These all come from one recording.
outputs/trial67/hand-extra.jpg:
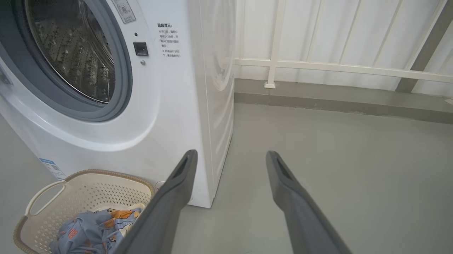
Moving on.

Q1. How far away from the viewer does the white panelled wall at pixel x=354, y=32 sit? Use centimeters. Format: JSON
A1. {"value_cm": 87.2}

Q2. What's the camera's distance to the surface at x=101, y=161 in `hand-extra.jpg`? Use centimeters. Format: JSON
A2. {"value_cm": 45.4}

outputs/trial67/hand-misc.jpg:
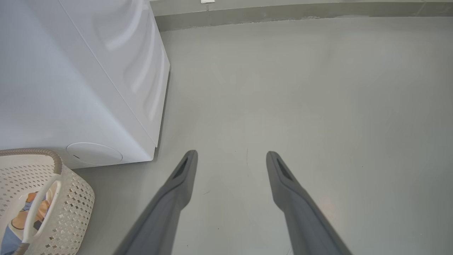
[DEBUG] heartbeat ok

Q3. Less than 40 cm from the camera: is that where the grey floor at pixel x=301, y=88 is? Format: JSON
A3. {"value": false}

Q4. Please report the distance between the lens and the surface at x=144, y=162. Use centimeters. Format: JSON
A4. {"value_cm": 42.9}

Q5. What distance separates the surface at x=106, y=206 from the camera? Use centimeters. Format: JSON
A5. {"value_cm": 37.0}

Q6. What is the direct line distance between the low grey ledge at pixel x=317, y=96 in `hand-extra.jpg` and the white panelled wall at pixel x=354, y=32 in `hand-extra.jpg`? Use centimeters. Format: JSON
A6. {"value_cm": 37.0}

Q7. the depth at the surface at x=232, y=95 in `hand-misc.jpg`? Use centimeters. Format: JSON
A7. {"value_cm": 54.8}

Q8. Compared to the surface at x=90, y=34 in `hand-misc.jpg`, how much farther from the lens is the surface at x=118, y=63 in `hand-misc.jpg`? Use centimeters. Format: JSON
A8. {"value_cm": 6.8}

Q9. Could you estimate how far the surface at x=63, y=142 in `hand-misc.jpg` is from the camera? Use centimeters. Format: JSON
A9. {"value_cm": 31.8}

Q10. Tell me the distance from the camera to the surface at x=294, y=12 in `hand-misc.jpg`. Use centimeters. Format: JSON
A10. {"value_cm": 81.3}

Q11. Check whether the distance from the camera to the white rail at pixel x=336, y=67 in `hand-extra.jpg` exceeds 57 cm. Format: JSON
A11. {"value": true}

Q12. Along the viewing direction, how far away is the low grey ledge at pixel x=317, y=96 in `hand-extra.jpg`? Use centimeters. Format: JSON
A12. {"value_cm": 98.5}

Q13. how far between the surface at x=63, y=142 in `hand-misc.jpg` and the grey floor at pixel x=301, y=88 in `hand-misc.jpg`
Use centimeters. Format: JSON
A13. {"value_cm": 61.5}

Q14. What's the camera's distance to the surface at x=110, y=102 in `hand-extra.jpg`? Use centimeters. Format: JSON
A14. {"value_cm": 35.4}

